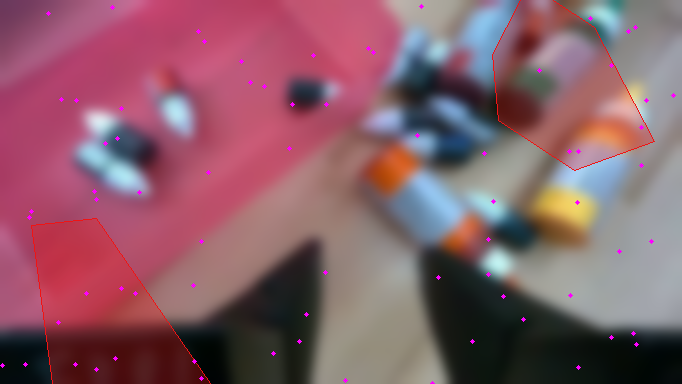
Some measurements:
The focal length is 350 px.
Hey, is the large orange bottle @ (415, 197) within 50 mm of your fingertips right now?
No
